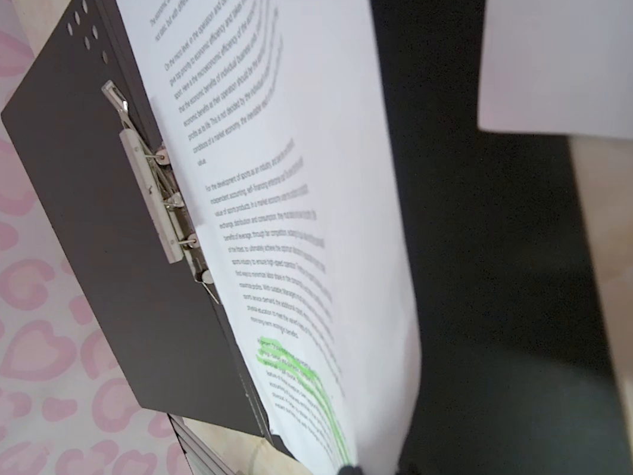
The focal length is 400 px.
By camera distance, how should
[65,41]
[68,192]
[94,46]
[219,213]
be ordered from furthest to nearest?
[68,192]
[65,41]
[94,46]
[219,213]

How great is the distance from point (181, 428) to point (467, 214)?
602 mm

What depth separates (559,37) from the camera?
74 mm

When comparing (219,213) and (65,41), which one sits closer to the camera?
(219,213)

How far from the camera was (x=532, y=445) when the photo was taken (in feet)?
0.351

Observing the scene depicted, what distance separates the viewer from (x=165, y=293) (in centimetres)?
33.3

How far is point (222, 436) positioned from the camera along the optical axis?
0.421m

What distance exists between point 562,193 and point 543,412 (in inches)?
2.30

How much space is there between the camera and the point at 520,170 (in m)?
0.087

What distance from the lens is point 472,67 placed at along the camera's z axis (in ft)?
0.294

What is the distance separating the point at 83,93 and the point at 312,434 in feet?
0.910

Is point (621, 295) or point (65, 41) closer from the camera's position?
point (621, 295)

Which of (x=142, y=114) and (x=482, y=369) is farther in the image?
(x=142, y=114)

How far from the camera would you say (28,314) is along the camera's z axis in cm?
56.2

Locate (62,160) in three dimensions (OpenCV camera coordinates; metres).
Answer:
(-0.211, -0.060, 0.381)

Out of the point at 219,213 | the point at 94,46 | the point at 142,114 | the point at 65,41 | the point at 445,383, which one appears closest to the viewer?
the point at 445,383

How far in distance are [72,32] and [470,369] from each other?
0.329 metres

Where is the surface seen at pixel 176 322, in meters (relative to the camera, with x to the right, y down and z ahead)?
(-0.108, 0.064, 0.336)

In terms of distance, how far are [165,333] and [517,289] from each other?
12.56 inches

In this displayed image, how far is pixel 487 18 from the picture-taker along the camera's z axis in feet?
0.274

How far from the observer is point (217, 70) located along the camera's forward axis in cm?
17.4

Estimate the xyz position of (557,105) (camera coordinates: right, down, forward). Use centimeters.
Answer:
(5.0, -2.5, 7.7)

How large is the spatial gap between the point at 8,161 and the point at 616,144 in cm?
64.8
